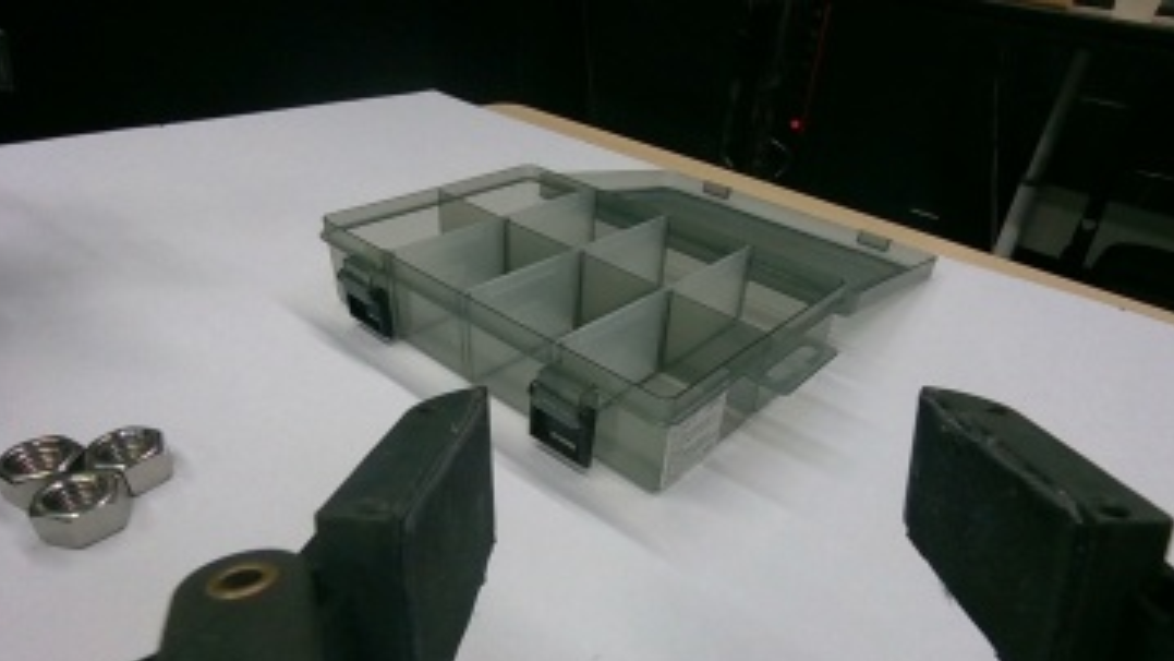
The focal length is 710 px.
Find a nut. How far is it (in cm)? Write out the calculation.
Position in the image: (76, 476)
Edges: (81, 472), (81, 548)
Apparent size = 548 - 472 = 76 px
True size: about 2.2 cm
Distance = focal length * true size / apparent size = 710 * 2.2 / 76 = 20.6 cm
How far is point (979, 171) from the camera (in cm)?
176.1
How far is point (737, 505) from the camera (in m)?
0.248
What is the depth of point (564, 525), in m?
0.233
